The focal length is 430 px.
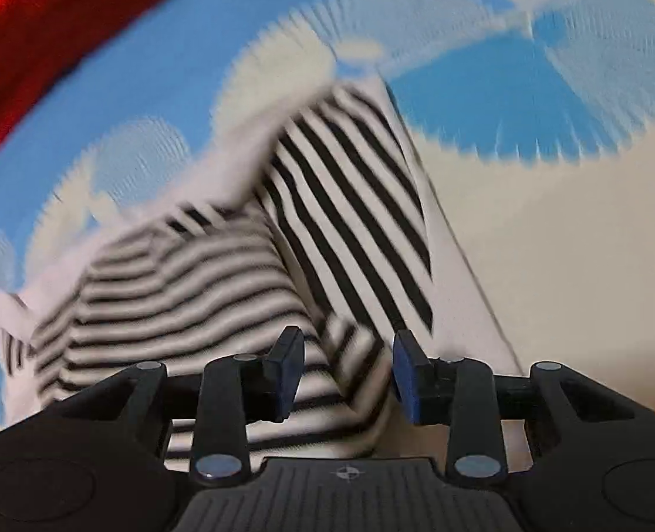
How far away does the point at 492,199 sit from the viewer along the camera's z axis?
25.6cm

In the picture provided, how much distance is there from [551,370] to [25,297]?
19.31 inches

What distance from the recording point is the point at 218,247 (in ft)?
0.92

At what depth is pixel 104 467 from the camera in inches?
2.17

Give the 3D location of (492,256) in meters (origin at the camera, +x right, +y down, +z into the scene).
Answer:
(0.095, -0.005, 0.242)

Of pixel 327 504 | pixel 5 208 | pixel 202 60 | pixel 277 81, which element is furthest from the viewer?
pixel 5 208

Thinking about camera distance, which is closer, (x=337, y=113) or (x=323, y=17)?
(x=337, y=113)

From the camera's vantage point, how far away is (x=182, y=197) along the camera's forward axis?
340 mm

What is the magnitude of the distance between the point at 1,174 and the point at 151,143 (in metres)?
0.43

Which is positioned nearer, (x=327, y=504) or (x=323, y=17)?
(x=327, y=504)

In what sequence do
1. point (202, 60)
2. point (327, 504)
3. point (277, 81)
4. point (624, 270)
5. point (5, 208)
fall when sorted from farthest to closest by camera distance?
point (5, 208) > point (202, 60) > point (277, 81) > point (624, 270) > point (327, 504)

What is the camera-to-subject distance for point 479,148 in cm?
27.4

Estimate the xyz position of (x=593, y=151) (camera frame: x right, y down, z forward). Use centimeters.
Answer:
(17.0, -7.1, 23.8)

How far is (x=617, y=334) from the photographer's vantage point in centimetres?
19.6

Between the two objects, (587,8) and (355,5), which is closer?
(587,8)

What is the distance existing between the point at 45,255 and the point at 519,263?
48.8 cm

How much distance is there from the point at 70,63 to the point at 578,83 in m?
0.78

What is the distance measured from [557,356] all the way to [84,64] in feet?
2.63

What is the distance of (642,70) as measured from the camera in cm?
24.0

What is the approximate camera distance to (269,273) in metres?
0.26

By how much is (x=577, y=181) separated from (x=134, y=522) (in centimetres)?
27.4

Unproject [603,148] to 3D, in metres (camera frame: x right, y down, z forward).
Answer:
(0.177, -0.074, 0.236)

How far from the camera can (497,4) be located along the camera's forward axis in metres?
0.32
